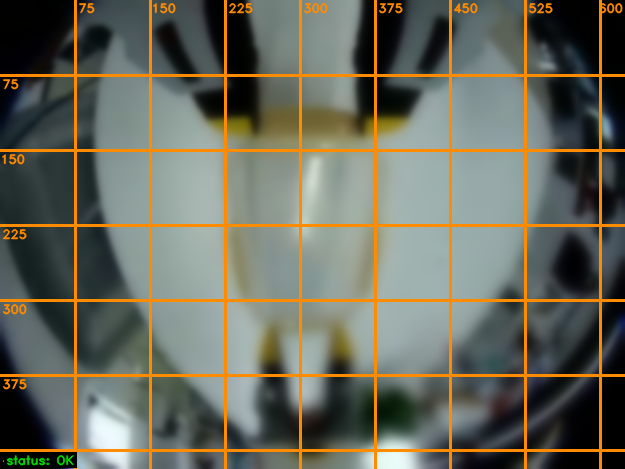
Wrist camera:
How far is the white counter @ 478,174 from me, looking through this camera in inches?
It's 10.6 in away.
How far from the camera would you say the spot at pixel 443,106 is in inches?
Approximately 8.2 in.
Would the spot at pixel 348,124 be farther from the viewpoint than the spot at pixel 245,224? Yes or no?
No.
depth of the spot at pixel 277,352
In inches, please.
About 7.0 in.
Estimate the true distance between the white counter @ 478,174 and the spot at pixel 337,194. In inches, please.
~11.9 in
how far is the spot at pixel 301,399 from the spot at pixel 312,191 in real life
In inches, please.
Best guess: 29.1 in.
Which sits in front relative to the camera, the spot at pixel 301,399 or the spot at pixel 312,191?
The spot at pixel 312,191 is nearer.
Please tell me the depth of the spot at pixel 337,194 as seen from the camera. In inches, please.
Roughly 7.5 in.
